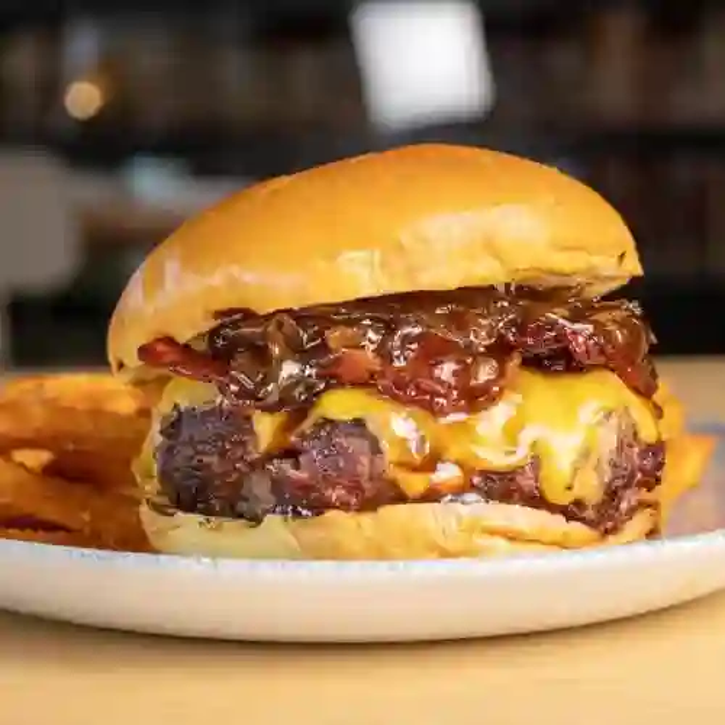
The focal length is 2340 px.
| 3D dist the beef patty at (360, 473) to the melted cheddar cheese at (473, 440) (cm) | 2.5 |
| the burger at (400, 367) distance from lens (cm) | 48.5 |
| sensor-to-sesame-free bun crust at (374, 241) distance (cm) | 48.1 |
| the beef patty at (360, 473) camera range (cm) | 48.0 |
| camera depth of the glossy sauce topping at (413, 348) (cm) | 48.7 |
| more remote of pixel (612, 382) and pixel (505, 619) | pixel (612, 382) |
